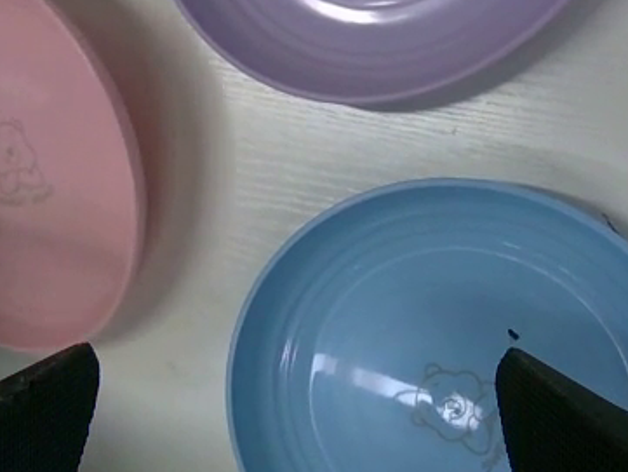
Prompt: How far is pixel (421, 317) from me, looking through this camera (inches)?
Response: approximately 11.2 in

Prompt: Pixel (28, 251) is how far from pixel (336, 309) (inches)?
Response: approximately 7.3 in

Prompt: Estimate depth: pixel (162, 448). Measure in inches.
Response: approximately 14.1 in

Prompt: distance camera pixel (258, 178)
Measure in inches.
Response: approximately 12.3 in

